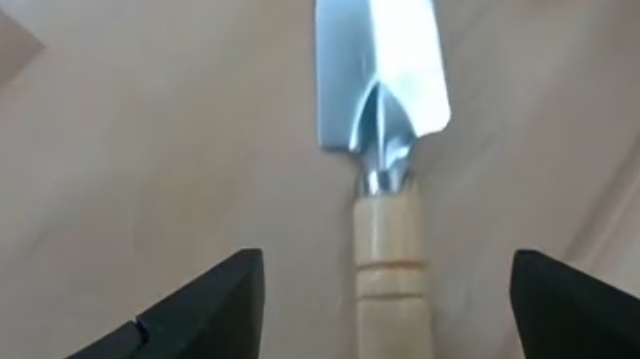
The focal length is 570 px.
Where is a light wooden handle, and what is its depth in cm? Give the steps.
Location: (387, 328)
Edges: (358, 338), (429, 335)
Apparent size = √((429 − 358)² + (338 − 335)²) = 71 px
Physical size ≈ 1.6 cm
Depth = focal length × physical size ÷ apparent size = 570 × 1.6 ÷ 71 = 12.8 cm
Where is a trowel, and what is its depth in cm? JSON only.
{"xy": [382, 46], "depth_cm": 14.6}
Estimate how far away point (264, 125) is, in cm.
14.8
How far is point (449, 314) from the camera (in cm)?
14.2
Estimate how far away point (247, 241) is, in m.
0.14
